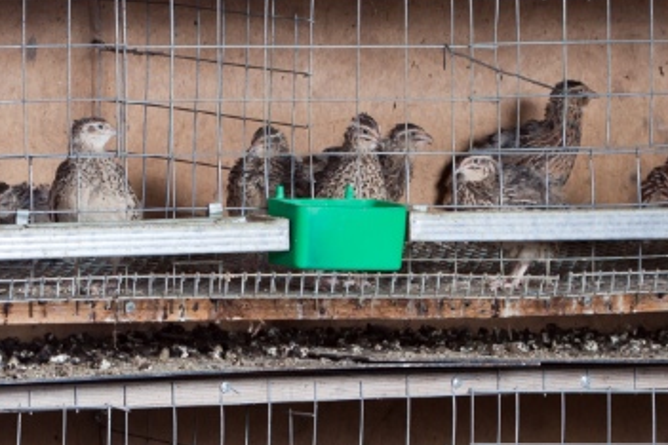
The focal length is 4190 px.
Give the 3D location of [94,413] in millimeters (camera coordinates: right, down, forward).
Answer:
(-636, 507, 11095)

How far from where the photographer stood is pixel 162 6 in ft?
36.7

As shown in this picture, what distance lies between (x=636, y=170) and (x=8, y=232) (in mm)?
2991

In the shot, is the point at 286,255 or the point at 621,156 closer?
the point at 286,255

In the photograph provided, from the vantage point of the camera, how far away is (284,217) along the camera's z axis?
31.2 feet

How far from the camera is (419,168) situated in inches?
457

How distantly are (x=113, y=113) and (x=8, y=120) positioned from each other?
28 centimetres

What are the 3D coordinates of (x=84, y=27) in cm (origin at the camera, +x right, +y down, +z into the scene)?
(-66, -51, 1105)

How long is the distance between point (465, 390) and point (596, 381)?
0.36 meters

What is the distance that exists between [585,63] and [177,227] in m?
2.71

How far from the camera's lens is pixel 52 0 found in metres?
11.0

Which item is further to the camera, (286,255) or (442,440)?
(442,440)

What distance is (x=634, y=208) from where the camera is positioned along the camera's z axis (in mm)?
10407

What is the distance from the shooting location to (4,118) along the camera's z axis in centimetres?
1107

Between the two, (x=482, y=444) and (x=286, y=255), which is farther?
(x=482, y=444)

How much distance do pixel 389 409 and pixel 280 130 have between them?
2.70ft

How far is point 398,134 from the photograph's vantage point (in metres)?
10.7

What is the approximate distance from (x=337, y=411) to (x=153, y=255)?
171cm

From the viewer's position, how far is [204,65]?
37.1ft

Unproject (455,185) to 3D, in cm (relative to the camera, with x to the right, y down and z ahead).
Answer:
(31, -9, 1053)

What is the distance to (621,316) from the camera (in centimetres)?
1157
